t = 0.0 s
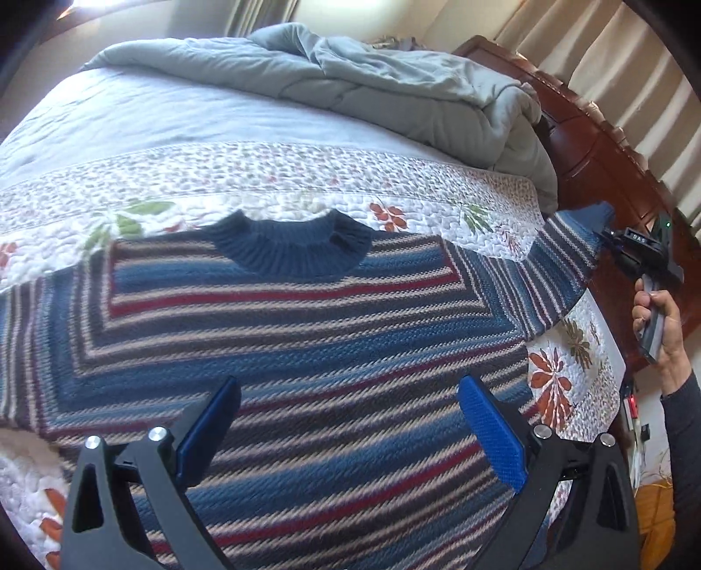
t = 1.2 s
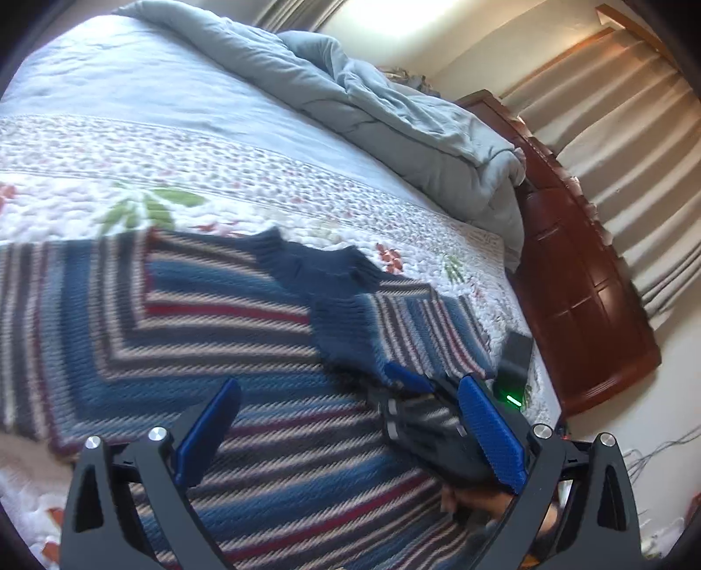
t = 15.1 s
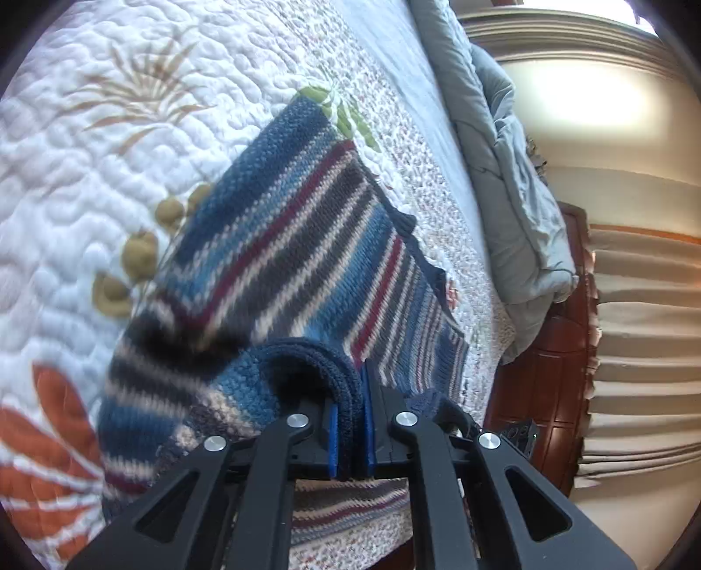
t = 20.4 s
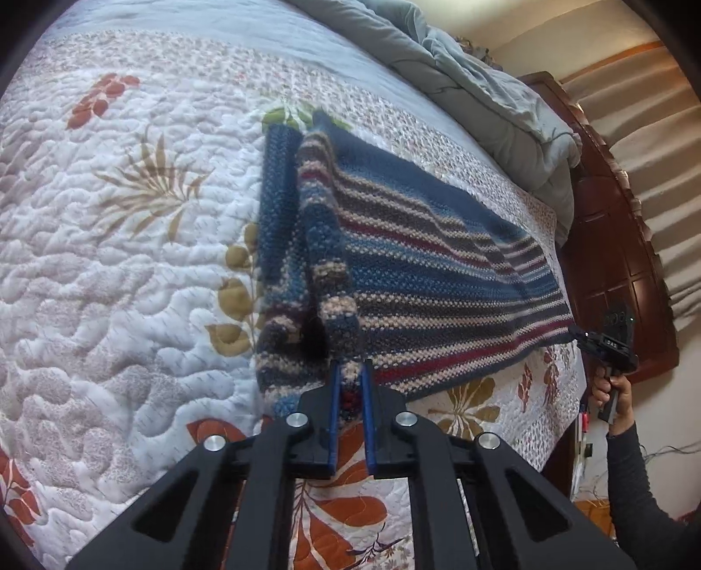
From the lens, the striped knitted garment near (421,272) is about 22.1 centimeters away.
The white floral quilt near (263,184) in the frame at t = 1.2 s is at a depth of 36.6 centimeters.
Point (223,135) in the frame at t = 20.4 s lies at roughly 18.7 centimeters from the camera.
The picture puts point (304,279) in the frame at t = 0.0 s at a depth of 27.0 centimeters.
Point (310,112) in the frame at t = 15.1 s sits 16.4 centimeters from the camera.
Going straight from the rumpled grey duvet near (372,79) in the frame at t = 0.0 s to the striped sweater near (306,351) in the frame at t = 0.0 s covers 69.7 centimeters.
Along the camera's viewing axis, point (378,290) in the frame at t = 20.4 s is 18.5 centimeters out.
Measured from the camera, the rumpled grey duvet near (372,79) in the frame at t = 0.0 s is 53.3 centimeters away.
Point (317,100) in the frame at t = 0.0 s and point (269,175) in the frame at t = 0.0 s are 39.7 centimeters apart.
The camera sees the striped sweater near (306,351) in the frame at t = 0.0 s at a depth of 22.6 centimeters.
